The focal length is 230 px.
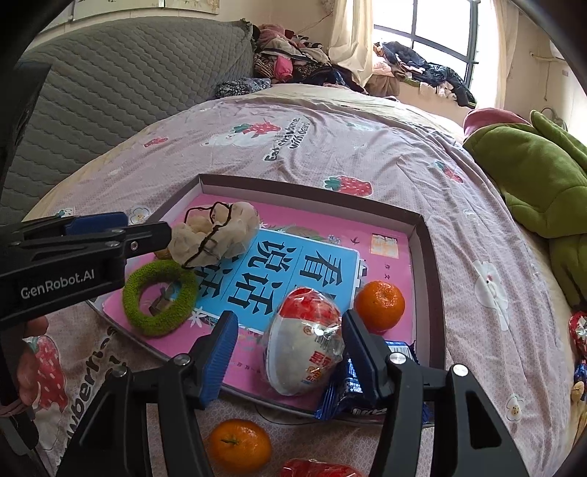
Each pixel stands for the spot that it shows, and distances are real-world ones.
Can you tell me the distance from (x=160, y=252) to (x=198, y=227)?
4.7cm

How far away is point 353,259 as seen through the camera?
0.222 meters

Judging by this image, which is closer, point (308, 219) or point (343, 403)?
point (343, 403)

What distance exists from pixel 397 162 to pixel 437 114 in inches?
98.57

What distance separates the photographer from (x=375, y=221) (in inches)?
10.07

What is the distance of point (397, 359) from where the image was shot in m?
0.073

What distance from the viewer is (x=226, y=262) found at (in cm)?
21.5

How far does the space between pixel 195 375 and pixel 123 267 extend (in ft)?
0.172

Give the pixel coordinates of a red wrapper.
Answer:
(316, 469)

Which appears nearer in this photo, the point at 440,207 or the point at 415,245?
the point at 415,245

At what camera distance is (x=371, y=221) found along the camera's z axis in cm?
25.7

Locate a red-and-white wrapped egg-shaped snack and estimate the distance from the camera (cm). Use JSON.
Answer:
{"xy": [304, 341], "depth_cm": 11.8}

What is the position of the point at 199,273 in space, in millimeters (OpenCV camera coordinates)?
(-89, 16, 206)

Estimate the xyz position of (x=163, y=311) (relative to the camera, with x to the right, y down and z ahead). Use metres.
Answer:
(-0.104, 0.045, 0.158)

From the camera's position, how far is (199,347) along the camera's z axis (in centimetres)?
8.6

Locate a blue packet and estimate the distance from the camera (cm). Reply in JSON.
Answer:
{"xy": [349, 396], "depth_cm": 10.3}

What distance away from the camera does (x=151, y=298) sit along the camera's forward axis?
18.3 centimetres

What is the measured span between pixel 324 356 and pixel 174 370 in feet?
0.266

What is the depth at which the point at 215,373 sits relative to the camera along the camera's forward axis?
7.8cm

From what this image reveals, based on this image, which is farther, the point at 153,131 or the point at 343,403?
the point at 153,131
